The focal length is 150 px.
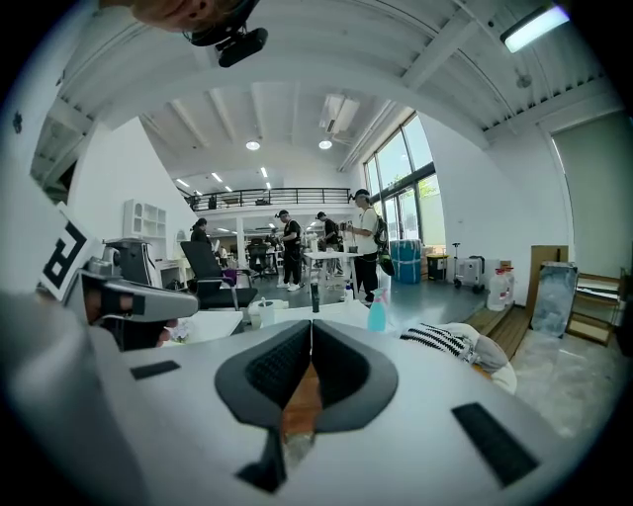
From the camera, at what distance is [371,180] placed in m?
5.356

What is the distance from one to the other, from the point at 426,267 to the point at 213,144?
8.918m

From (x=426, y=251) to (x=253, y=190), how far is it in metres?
6.640

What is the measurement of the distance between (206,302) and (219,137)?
702.8cm

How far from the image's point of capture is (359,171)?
5.506 meters

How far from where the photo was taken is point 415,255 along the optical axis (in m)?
2.561

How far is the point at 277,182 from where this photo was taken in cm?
662.7

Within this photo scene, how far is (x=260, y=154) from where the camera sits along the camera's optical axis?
5.640 m

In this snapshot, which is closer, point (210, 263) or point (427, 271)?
point (210, 263)

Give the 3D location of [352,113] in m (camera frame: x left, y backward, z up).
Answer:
(-1.130, -3.575, 4.192)

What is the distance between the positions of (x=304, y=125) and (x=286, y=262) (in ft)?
17.523

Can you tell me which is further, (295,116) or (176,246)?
(295,116)

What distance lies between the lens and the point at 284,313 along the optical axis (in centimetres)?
82.4

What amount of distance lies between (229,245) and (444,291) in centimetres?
803.2

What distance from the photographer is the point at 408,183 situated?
11.443ft

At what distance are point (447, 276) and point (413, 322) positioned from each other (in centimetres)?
184.0

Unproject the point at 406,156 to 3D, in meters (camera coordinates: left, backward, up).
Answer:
(-2.563, -3.420, 2.610)

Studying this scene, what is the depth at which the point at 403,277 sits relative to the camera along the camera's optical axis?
106.69 inches

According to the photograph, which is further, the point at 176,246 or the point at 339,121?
the point at 339,121

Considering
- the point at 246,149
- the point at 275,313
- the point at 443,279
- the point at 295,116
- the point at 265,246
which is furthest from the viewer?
the point at 246,149

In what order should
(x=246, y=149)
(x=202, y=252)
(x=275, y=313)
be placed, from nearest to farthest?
(x=275, y=313) → (x=202, y=252) → (x=246, y=149)

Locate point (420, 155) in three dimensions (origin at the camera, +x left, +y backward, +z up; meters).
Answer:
(-2.664, -2.957, 2.379)

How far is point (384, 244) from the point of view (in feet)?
5.908
